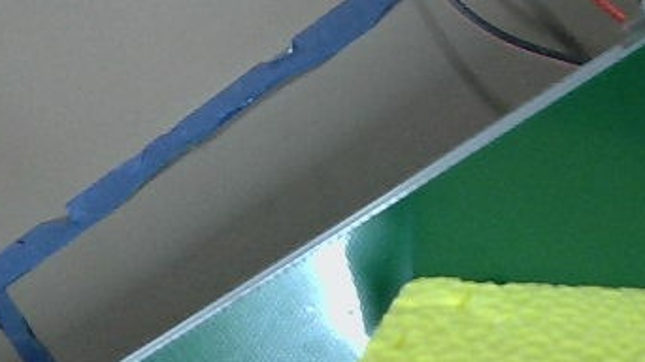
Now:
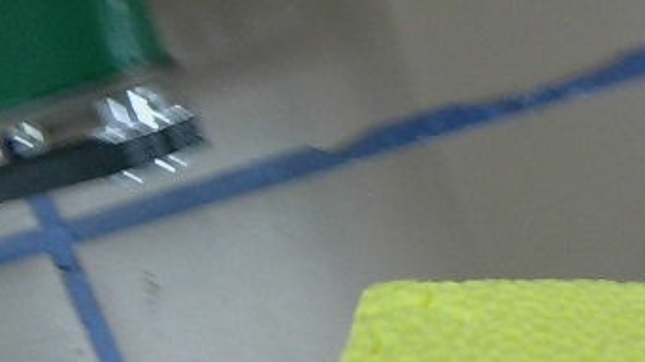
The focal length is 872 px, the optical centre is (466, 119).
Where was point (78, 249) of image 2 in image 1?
out of view
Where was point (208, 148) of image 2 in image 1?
out of view
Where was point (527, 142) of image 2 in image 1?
out of view
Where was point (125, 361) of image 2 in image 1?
out of view
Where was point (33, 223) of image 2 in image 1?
out of view
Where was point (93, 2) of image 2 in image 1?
out of view
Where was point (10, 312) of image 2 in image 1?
out of view
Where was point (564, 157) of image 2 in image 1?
out of view
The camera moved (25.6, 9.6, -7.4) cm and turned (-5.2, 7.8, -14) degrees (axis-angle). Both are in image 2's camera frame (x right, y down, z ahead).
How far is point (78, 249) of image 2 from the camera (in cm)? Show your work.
Same point in image 1: out of view, so can't triangulate
Estimated depth ≈ 31.6 cm
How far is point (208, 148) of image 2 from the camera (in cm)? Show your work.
Same point in image 1: out of view, so can't triangulate
Estimated depth ≈ 29.9 cm
